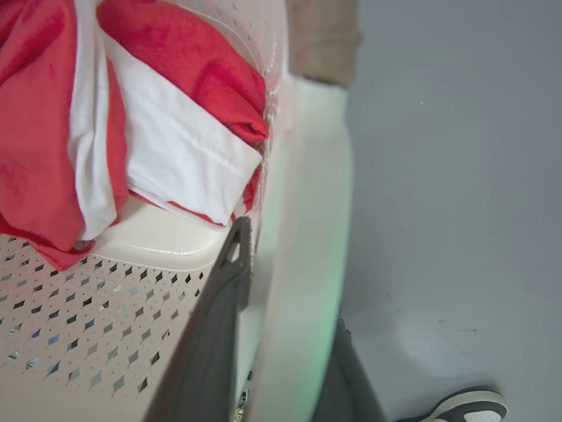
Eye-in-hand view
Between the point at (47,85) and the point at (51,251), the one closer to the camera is the point at (47,85).
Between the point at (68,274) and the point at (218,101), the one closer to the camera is the point at (218,101).
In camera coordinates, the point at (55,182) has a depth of 6.4 inches.
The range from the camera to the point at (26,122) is 5.8 inches.
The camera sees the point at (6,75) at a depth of 5.7 inches.
